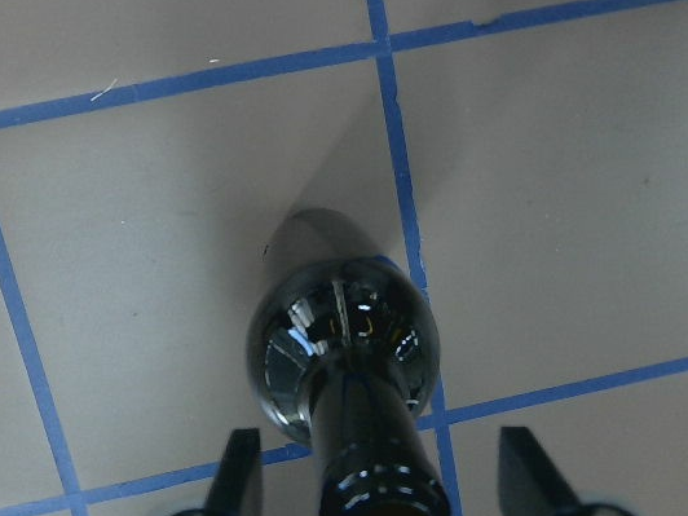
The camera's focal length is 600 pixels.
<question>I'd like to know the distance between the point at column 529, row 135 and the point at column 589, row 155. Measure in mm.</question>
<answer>roughly 41 millimeters</answer>
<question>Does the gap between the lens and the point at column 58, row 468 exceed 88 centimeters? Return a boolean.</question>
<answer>false</answer>
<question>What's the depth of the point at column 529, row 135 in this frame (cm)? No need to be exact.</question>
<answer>roughly 36 centimeters</answer>
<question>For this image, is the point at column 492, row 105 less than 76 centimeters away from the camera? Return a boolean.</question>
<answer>true</answer>
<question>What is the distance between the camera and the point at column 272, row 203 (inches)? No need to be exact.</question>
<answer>roughly 14 inches</answer>
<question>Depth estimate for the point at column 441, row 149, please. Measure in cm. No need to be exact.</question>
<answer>roughly 36 centimeters</answer>
